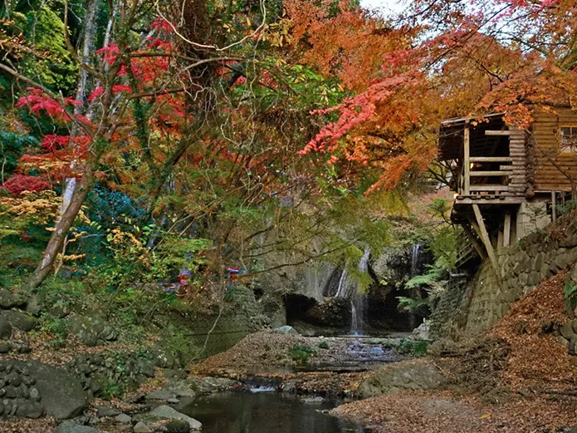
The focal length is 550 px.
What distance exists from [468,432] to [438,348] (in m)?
5.22

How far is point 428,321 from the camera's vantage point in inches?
1088

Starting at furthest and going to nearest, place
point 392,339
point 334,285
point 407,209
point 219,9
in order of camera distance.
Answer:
1. point 334,285
2. point 392,339
3. point 407,209
4. point 219,9

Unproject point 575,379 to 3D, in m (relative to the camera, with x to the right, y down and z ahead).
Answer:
(5.17, 2.94, 9.23)

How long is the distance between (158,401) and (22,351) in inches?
140

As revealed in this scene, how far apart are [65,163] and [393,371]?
369 inches

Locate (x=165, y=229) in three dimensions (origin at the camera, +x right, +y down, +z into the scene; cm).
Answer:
(-342, 39, 1607)

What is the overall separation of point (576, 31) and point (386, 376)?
8.79 m

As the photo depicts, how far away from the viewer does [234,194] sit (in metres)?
16.4

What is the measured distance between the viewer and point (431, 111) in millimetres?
17711

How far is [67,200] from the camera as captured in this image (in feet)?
47.3

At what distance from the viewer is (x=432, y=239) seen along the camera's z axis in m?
30.5

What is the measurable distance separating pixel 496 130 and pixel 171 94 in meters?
10.7

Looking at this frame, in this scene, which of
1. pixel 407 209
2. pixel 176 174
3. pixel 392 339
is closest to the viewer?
pixel 176 174

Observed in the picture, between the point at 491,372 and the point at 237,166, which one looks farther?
the point at 237,166

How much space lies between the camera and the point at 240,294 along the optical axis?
2450 cm

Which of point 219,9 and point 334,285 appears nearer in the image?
point 219,9

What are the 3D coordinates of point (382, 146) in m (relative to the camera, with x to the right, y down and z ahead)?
(3.28, -2.42, 18.78)

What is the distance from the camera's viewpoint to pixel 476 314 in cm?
1837

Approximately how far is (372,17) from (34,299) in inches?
429

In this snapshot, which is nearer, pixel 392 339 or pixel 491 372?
pixel 491 372

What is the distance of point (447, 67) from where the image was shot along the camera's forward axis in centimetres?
1142

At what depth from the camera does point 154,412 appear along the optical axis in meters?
10.4
